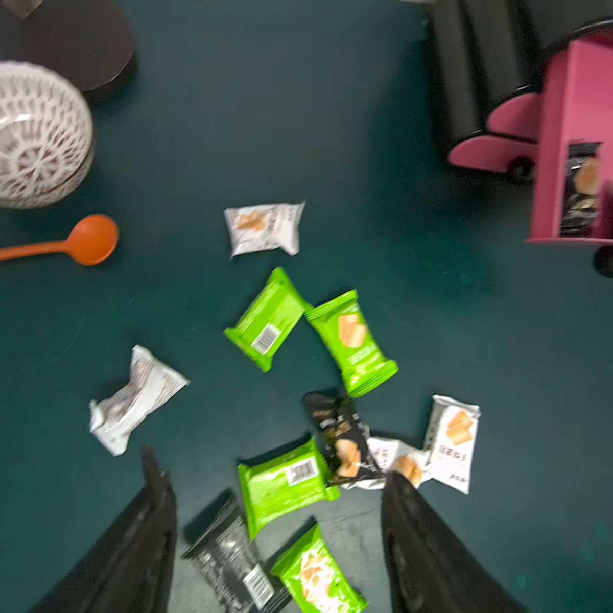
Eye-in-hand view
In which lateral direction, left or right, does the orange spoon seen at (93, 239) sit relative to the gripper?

Left.

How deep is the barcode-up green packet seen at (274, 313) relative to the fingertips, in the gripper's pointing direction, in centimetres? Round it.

22 cm.

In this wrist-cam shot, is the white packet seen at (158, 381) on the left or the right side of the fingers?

Left.

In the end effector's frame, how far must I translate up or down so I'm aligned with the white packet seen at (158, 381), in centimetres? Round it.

9 cm down.

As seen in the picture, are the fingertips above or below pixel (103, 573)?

Above.

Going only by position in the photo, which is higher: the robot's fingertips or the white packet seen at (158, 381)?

The white packet seen at (158, 381).

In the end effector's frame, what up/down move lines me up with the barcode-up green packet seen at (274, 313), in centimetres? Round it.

7 cm down.

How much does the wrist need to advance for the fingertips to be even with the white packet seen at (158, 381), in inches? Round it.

6 in.

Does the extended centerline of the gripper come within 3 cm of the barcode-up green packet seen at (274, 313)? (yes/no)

No.

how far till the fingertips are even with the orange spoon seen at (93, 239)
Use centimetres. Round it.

23 cm.

